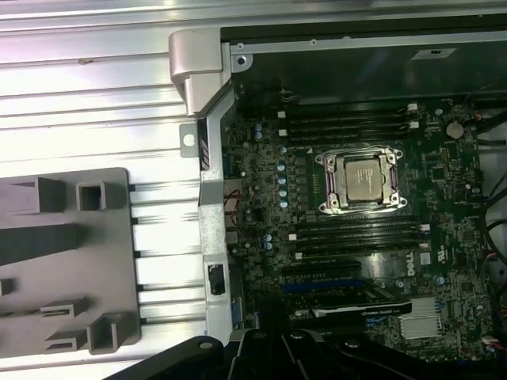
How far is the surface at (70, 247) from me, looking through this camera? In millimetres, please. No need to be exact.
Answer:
351
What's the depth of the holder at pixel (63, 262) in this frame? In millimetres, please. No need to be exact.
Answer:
362
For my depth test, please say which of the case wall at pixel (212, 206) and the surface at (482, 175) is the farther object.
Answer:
surface at (482, 175)
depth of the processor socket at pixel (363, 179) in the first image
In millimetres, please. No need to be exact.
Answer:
353
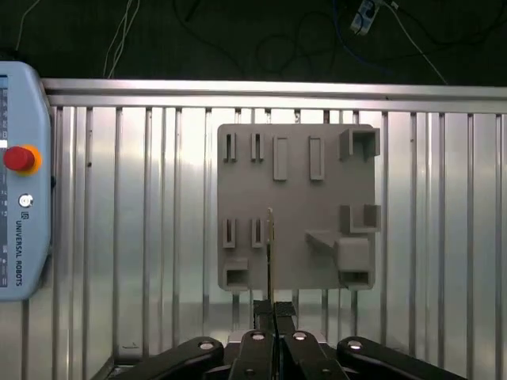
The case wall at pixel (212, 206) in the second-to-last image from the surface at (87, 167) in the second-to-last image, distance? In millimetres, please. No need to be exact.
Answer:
243
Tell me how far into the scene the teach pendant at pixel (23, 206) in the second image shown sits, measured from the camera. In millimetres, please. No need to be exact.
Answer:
379
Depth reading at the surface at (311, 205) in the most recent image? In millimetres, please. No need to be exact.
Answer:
412
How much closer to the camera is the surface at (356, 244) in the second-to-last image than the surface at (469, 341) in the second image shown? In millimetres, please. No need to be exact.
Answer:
63
